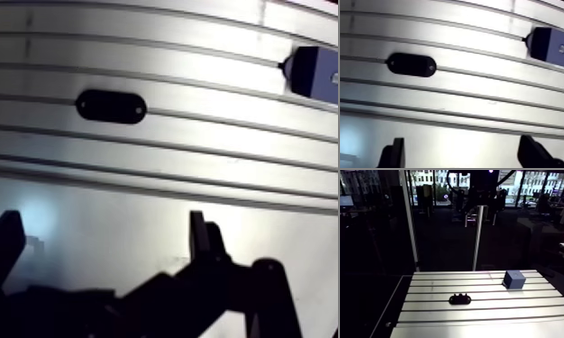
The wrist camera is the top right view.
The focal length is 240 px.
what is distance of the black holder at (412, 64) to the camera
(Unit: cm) It's roughly 48.4 centimetres from the lens.
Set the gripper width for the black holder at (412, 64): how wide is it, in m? Around 0.047 metres, I'd say.
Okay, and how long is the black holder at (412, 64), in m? My estimate is 0.112 metres.
